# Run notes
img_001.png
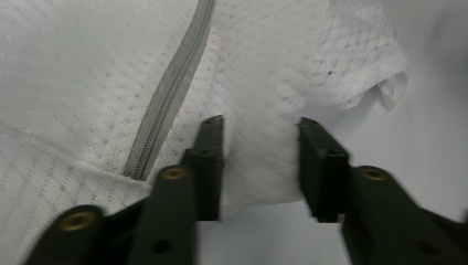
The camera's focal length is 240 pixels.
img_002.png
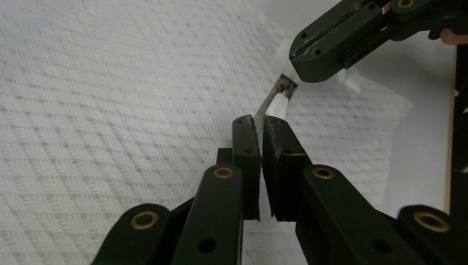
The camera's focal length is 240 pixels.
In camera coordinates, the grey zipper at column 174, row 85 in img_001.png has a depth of 5 in.
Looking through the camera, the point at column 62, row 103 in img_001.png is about 5 in away.
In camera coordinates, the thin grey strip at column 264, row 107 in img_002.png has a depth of 5 in.
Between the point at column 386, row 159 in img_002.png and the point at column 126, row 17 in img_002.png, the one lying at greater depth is the point at column 386, row 159 in img_002.png.
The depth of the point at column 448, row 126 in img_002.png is 7 in.
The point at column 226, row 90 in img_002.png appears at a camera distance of 5 in.
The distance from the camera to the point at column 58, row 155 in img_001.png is 5 in.
